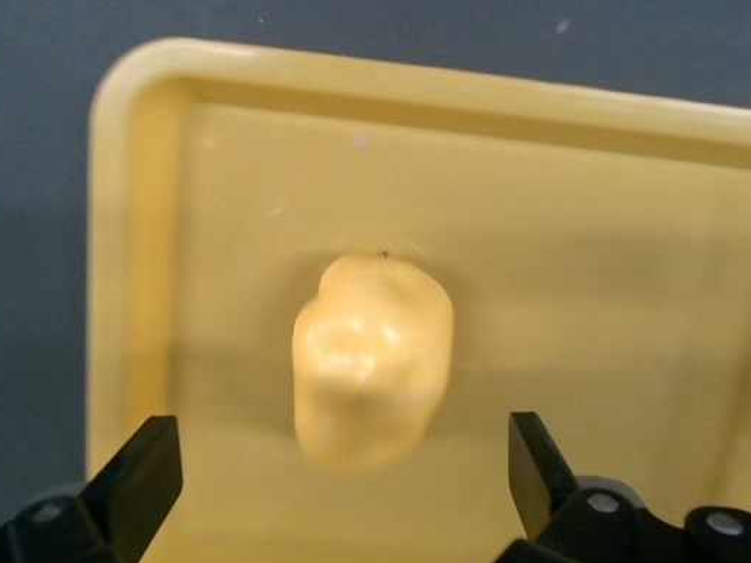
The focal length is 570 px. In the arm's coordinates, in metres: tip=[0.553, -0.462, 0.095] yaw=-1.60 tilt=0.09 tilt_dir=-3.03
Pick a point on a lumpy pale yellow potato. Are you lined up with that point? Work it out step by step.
Lumpy pale yellow potato: at (371, 336)
Spot straight below the gripper: (351, 389)
Offset right in the picture ≈ 0.008 m
Offset up in the picture ≈ 0.019 m
Picture right, in the arm's axes = (cos(yaw), sin(yaw)) = (cos(-1.60), sin(-1.60)) = (-0.029, -1.000)
Picture up, in the arm's axes = (-sin(yaw), cos(yaw)) = (1.000, -0.029)
Move = offset right × picture right + offset up × picture up = 0.008 × (-0.029, -1.000) + 0.019 × (1.000, -0.029) = (0.019, -0.009) m
Goal = tip + move = (0.553, -0.462) + (0.019, -0.009) = (0.572, -0.471) m
Length of the move = √(0.019² + (-0.009)²) = 0.021 m
Lined up (within 0.02 m)? 0.021 ≥ 0.02, so no
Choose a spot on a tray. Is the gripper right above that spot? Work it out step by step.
Tray: at (633, 253)
Spot straight below the gripper: (351, 389)
Offset right in the picture ≈ 0.127 m
Offset up in the picture ≈ 0.036 m
Picture right, in the arm's axes = (cos(yaw), sin(yaw)) = (cos(-1.60), sin(-1.60)) = (-0.029, -1.000)
Picture up, in the arm's axes = (-sin(yaw), cos(yaw)) = (1.000, -0.029)
Move = offset right × picture right + offset up × picture up = 0.127 × (-0.029, -1.000) + 0.036 × (1.000, -0.029) = (0.032, -0.128) m
Goal = tip + move = (0.553, -0.462) + (0.032, -0.128) = (0.585, -0.590) m
Length of the move = √(0.032² + (-0.128)²) = 0.132 m
Lined up (within 0.02 m)? 0.132 ≥ 0.02, so no
